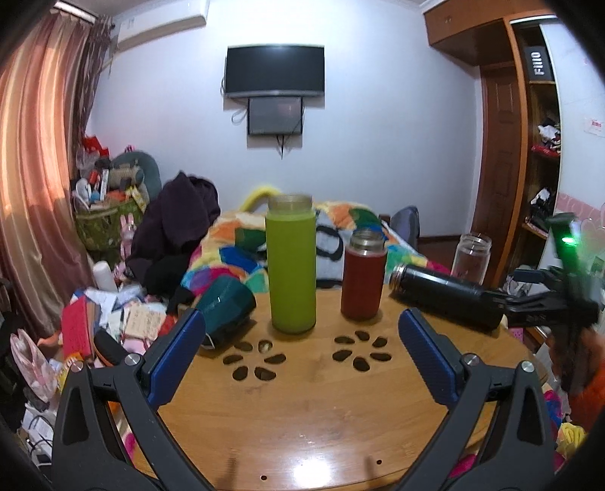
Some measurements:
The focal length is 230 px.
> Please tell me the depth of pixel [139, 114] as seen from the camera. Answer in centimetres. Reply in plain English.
Relative to the camera, pixel [139, 114] sits at a depth of 134 cm.
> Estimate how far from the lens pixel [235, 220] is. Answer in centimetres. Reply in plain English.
The depth of pixel [235, 220] is 93 cm.
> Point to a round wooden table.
[303, 422]
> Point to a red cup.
[363, 279]
